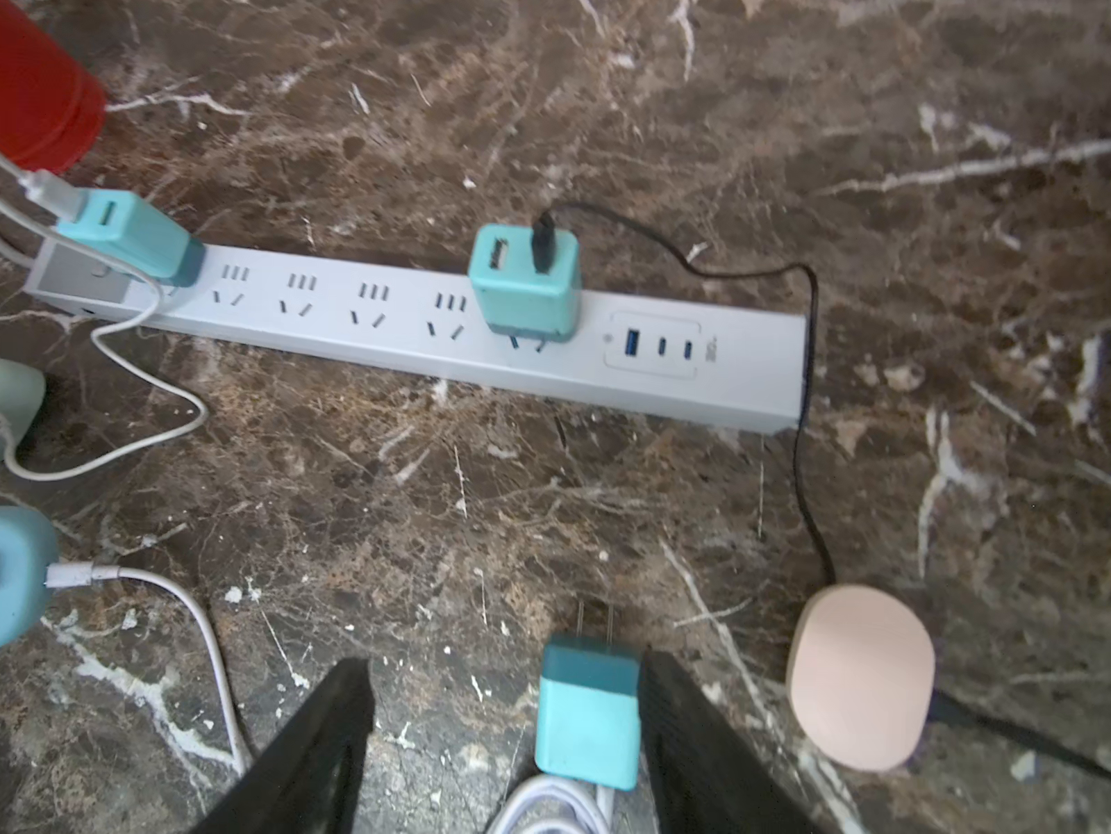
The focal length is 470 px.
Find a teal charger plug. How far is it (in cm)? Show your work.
Pixel: (119, 224)
Edge pixels: (122, 260), (149, 204)
Apparent size = √((149 - 122)² + (260 - 204)²) = 62 px
True size ≈ 2.8 cm
Distance = focal length × true size / apparent size = 470 × 2.8 / 62 = 21.2 cm
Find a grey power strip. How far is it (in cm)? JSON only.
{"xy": [703, 363], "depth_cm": 20.2}
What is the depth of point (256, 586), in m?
0.246
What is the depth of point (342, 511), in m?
0.248
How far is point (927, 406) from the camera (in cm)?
21.2
